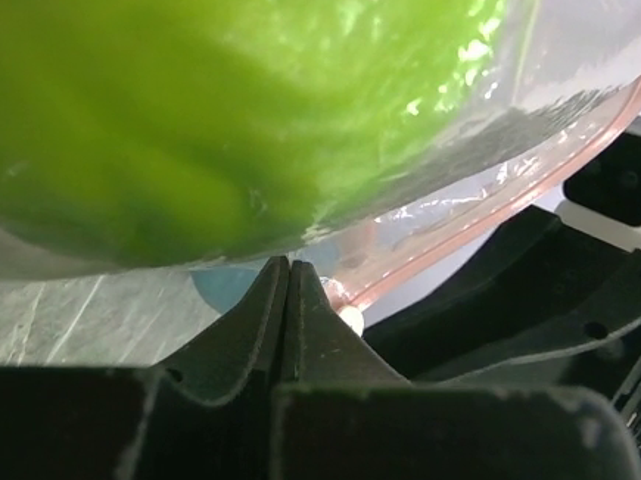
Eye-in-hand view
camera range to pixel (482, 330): 22.7 centimeters
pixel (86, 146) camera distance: 7.7 centimeters
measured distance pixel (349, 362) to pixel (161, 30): 5.1 centimeters
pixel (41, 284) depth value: 22.1 centimeters
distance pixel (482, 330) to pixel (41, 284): 17.1 centimeters
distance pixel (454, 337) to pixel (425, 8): 15.7 centimeters
